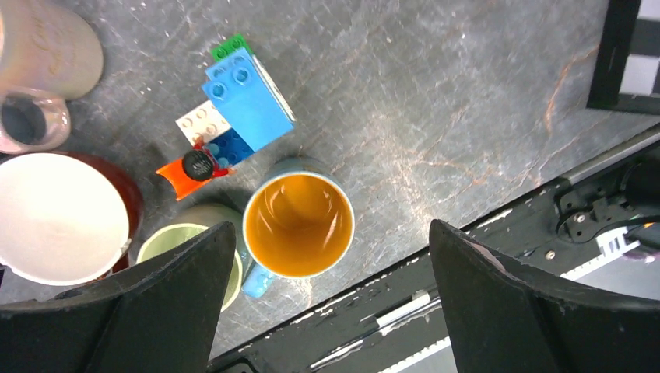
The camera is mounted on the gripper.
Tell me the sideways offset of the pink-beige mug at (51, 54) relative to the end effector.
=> 20.9 centimetres left
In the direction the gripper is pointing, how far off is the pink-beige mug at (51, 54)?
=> 15.7 centimetres
